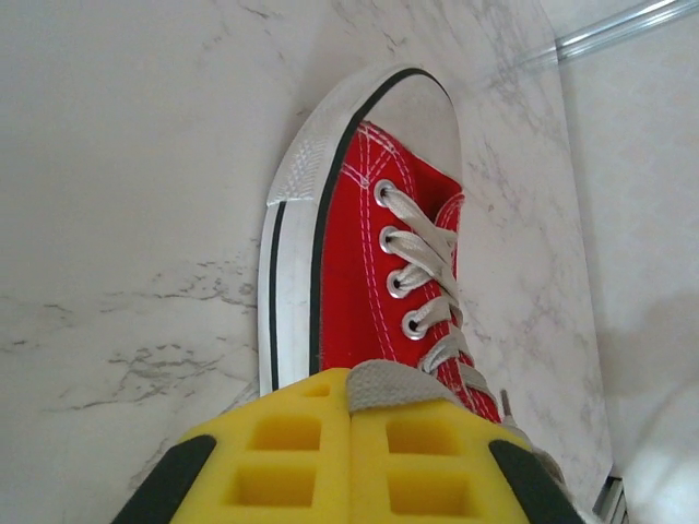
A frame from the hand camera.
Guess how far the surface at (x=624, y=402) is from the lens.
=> Maybe 26.0 in.
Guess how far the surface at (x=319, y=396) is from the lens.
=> Maybe 3.1 in.
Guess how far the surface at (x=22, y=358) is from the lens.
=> Maybe 3.6 in.
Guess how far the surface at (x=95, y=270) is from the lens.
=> Maybe 4.2 in.
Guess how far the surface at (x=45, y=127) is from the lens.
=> Maybe 4.0 in.
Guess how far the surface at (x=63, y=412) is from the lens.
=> Maybe 3.8 in.
